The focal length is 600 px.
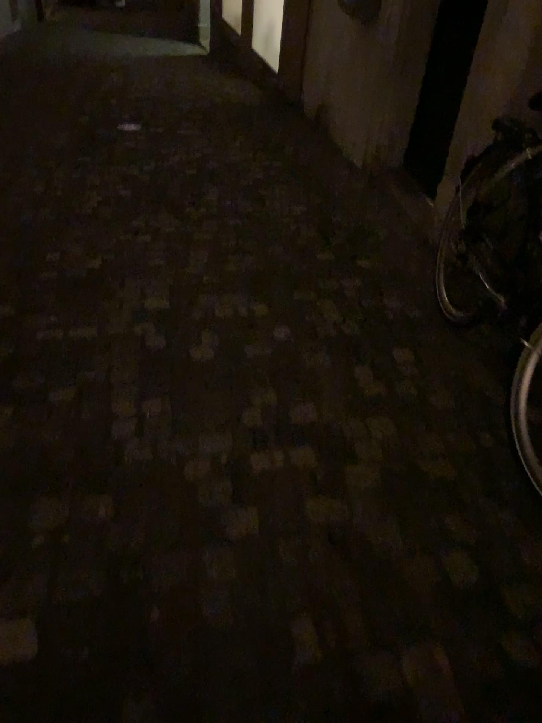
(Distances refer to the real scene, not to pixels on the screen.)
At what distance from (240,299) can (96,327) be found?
59 cm

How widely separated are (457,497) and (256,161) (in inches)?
130

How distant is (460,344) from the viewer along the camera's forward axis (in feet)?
7.45

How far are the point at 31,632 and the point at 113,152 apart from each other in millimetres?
3796

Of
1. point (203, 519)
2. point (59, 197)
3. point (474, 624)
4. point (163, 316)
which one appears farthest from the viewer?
point (59, 197)

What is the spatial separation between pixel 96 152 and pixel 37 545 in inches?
140

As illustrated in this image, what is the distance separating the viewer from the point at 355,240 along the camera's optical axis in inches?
123

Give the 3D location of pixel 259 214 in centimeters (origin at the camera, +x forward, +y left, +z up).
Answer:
(336, 6, 78)

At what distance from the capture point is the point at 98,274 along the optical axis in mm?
2627

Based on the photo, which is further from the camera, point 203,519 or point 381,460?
point 381,460

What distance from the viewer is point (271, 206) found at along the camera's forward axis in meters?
3.49

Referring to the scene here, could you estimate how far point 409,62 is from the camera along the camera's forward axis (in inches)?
138

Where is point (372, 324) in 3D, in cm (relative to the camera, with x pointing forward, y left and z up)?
(233, -40, 11)

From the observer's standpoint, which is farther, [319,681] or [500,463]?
[500,463]

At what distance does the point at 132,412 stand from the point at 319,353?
0.71 meters

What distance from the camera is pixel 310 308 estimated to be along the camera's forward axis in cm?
245

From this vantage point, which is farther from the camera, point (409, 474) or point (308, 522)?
point (409, 474)

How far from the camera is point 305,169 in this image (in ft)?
13.8

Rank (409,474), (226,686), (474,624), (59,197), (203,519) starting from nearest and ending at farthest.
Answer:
(226,686)
(474,624)
(203,519)
(409,474)
(59,197)

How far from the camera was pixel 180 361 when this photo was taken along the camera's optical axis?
206cm

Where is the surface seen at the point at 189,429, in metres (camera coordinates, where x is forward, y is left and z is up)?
(1.77, 0.24, -0.22)

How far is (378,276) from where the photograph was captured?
2738 millimetres

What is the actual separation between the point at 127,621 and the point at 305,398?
0.89 m
